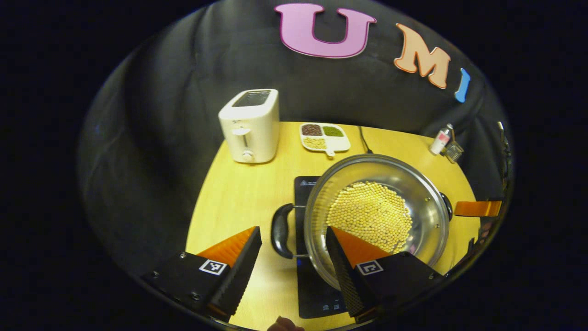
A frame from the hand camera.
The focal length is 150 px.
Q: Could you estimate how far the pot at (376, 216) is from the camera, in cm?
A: 23.2 cm
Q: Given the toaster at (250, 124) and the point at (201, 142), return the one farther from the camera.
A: The point at (201, 142)
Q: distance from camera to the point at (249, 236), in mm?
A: 117 mm
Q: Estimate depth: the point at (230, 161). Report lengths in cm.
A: 38.4 cm
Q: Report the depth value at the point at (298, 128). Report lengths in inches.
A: 20.5 in
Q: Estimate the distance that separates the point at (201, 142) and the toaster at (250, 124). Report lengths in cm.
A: 24.9 cm
